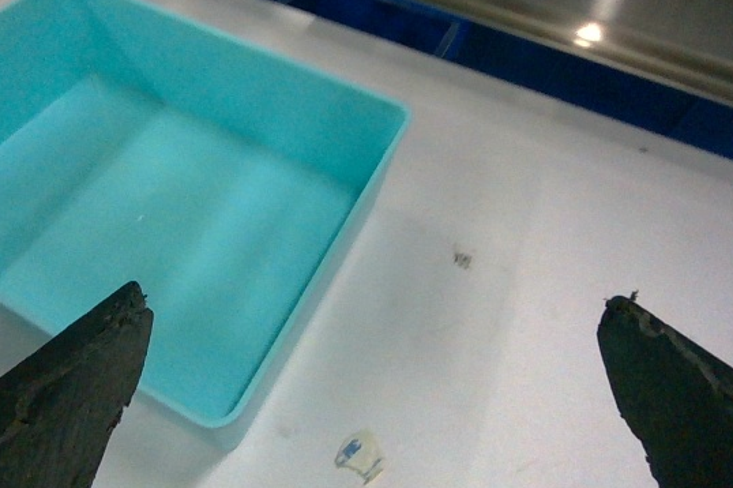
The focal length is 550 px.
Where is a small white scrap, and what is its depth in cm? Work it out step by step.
Pixel: (357, 457)
Edges: (344, 443), (382, 466)
Size in pixels = sqrt((382 - 344)**2 + (466 - 443)**2) = 44 px
Actual size ~ 2.6 cm
Depth = focal length * actual size / size in pixels = 550 * 2.6 / 44 = 32.5 cm
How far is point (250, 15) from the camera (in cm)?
60.9
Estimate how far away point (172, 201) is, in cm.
43.2
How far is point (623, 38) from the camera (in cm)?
47.2
